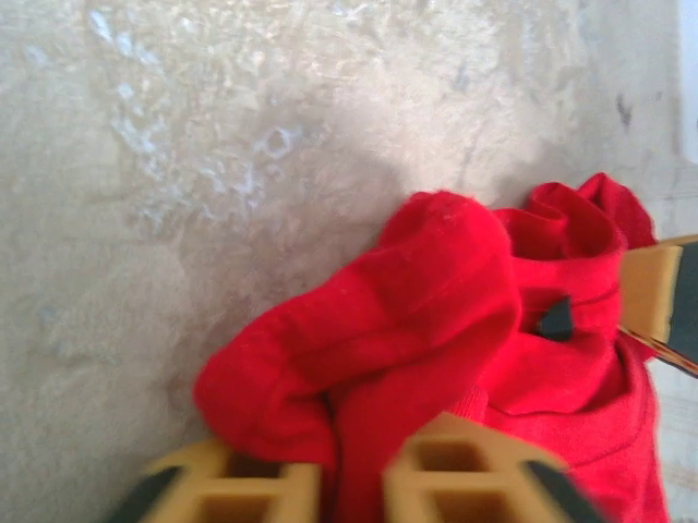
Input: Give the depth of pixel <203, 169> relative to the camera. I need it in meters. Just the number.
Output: 0.079
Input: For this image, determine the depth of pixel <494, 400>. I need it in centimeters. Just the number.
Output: 11.8
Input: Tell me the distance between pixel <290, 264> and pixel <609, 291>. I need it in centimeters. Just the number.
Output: 11.8
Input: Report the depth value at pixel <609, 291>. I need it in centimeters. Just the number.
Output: 14.7
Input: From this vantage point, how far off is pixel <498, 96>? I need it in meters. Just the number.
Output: 0.156
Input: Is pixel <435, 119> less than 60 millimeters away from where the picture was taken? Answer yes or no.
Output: No.
